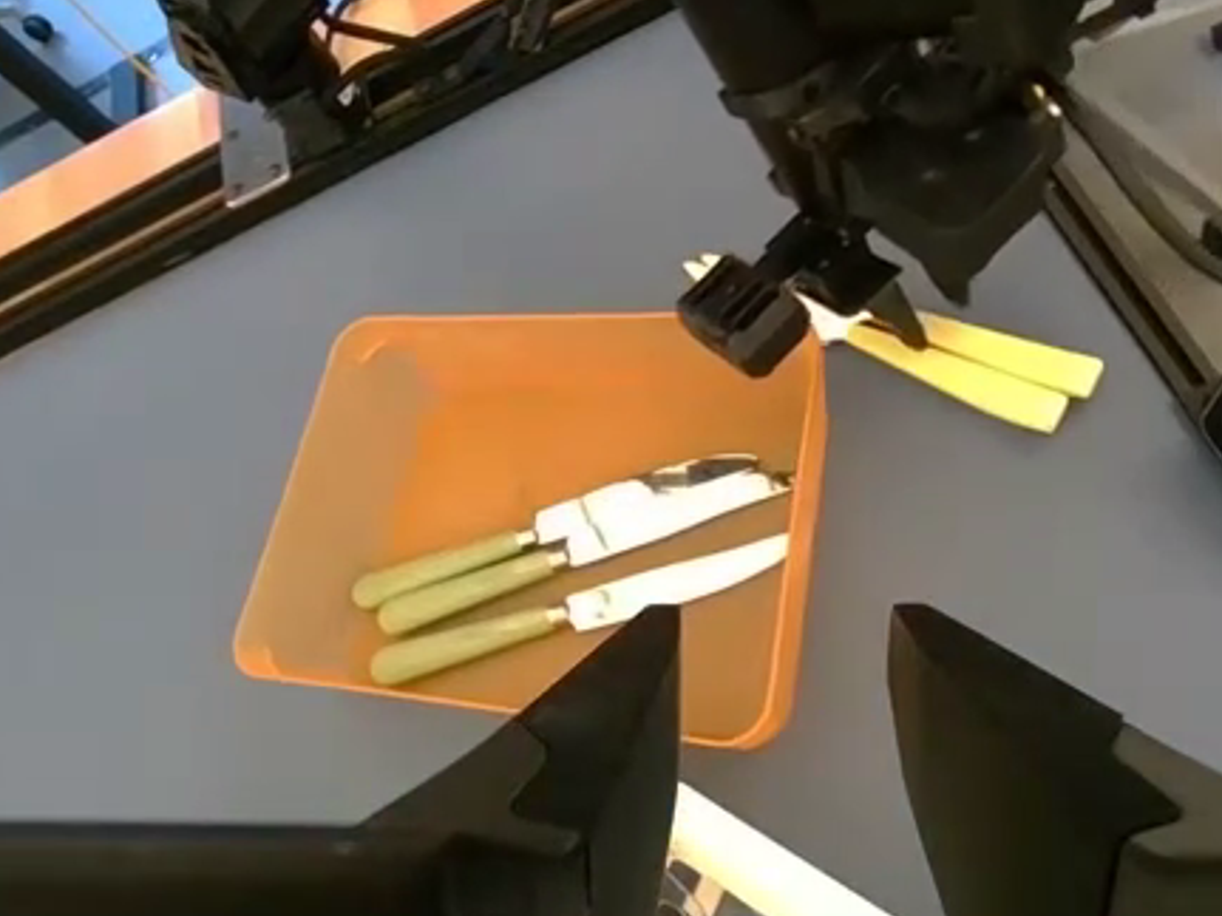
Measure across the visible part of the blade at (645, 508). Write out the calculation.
Actual size ~ 11.4 cm
Edge pixels: (543, 543), (761, 470)
Size in pixels = sqrt((761 - 543)**2 + (543 - 470)**2) = 230 px
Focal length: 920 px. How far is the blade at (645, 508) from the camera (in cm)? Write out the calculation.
Distance = focal length * actual size / size in pixels = 920 * 11.4 / 230 = 45.6 cm
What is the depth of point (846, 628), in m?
0.410
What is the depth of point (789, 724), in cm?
40.1
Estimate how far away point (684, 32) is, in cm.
58.3
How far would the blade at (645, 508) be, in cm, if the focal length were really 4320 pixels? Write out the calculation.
Distance = focal length * actual size / size in pixels = 4320 * 11.4 / 230 = 214.1 cm
